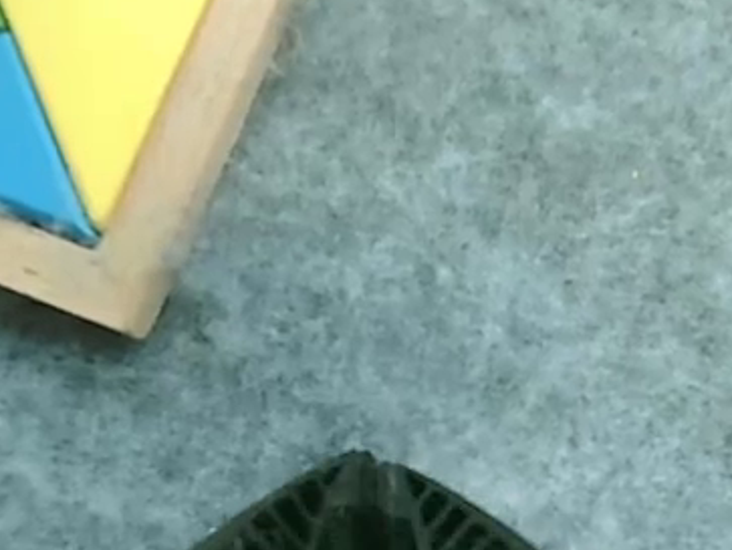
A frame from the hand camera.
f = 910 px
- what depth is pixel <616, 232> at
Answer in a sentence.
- It's about 14.0 centimetres away.
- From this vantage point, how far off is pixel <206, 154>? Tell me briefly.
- About 13.9 centimetres from the camera.
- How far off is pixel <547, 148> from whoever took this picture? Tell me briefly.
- About 14.3 centimetres from the camera.
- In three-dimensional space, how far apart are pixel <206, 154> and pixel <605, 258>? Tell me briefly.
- ~6.3 centimetres
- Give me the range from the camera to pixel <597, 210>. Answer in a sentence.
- The camera is 14.1 centimetres from pixel <597, 210>.
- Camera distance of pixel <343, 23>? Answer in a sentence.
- It's about 14.7 centimetres away.
